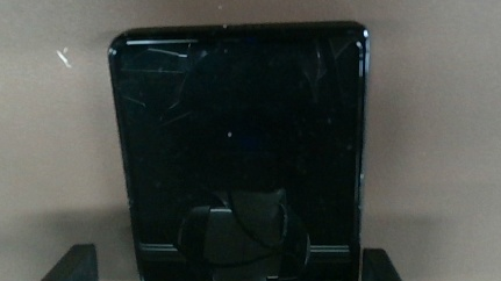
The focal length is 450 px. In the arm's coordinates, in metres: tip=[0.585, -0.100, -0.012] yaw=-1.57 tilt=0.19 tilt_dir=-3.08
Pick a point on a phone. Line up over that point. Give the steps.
Phone: pixel (241, 116)
Where the gripper would land: (233, 258)
Error right in the picture ≈ 0.005 m
Error up in the picture ≈ 0.063 m
Picture right, in the arm's axes = (cos(yaw), sin(yaw)) = (cos(-1.57), sin(-1.57)) = (0.001, -1.000)
Picture up, in the arm's axes = (-sin(yaw), cos(yaw)) = (1.000, 0.001)
Move = error right × picture right + error up × picture up = 0.005 × (0.001, -1.000) + 0.063 × (1.000, 0.001) = (0.063, -0.005) m
New position = tip + move = (0.585, -0.100) + (0.063, -0.005) = (0.648, -0.105) m
Distance to move = √(0.063² + (-0.005)²) = 0.063 m
Lined up before moving (within 0.02 m)? 0.063 ≥ 0.02, so no
